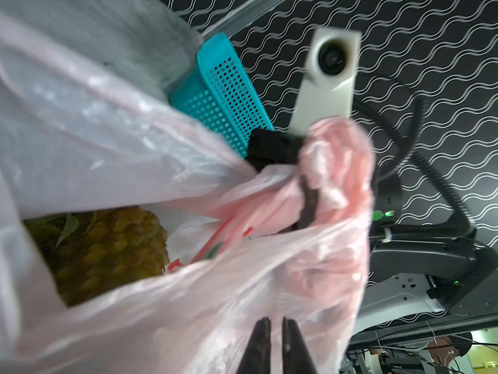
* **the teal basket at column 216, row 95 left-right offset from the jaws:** left 11 cm
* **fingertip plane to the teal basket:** 38 cm
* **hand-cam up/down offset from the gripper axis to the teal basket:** up 5 cm
